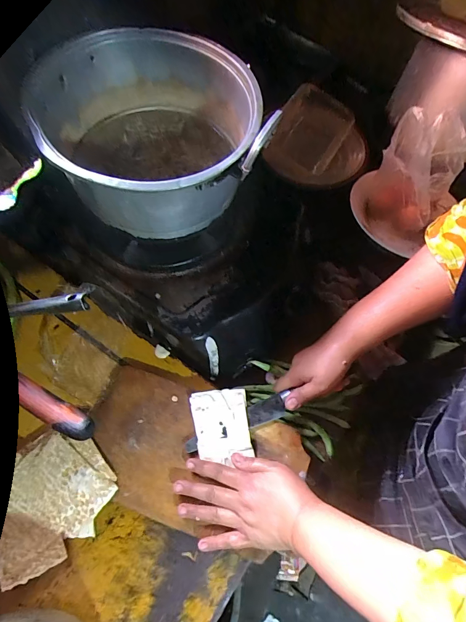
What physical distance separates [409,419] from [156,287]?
428 millimetres

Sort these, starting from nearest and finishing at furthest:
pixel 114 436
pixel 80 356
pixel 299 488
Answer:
pixel 299 488
pixel 114 436
pixel 80 356

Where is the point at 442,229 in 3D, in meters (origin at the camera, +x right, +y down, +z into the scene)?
(0.225, -0.087, 0.372)

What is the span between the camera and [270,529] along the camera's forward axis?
368mm

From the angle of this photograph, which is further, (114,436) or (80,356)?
(80,356)

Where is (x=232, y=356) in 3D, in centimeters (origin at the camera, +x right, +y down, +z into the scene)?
(0.0, 6.4, 48.8)

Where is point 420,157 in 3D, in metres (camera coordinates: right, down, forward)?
(0.254, -0.208, 0.470)

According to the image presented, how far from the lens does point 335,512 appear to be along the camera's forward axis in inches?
13.78

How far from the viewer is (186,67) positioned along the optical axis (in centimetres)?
42.2

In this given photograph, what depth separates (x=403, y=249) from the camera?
1.881 feet

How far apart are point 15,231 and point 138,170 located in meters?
0.255

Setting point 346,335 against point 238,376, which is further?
point 238,376

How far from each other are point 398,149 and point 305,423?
0.404 metres

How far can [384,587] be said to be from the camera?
0.273 m

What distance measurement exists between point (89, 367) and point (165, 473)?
17.8cm

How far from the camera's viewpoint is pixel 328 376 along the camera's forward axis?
415 mm

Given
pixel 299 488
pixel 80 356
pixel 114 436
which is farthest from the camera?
pixel 80 356

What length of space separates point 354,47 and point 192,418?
0.874m

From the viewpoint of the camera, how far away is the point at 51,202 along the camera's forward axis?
53.6cm

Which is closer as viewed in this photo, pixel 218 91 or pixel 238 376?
pixel 218 91

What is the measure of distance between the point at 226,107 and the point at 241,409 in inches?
14.67

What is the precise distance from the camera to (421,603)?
0.819 feet

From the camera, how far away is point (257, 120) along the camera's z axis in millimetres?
341
